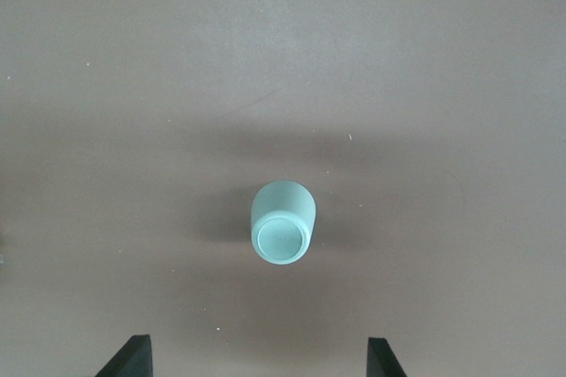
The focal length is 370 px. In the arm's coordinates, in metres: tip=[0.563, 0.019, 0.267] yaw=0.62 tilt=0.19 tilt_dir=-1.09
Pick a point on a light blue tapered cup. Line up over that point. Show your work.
Light blue tapered cup: at (283, 209)
Spot straight below the gripper: (279, 217)
Offset right in the image ≈ 0.004 m
Offset up in the image ≈ 0.004 m
Image right, in the arm's axes = (cos(yaw), sin(yaw)) = (cos(0.62), sin(0.62)) = (0.814, 0.581)
Image up, in the arm's axes = (-sin(yaw), cos(yaw)) = (-0.581, 0.814)
Move = offset right · image right + offset up · image up = 0.004 · (0.814, 0.581) + 0.004 · (-0.581, 0.814) = (0.001, 0.006) m
Target = tip + move = (0.563, 0.019) + (0.001, 0.006) = (0.564, 0.025) m
Distance to move = √(0.001² + 0.006²) = 0.006 m
Already lined up (within 0.02 m)? 0.006 < 0.02, so yes
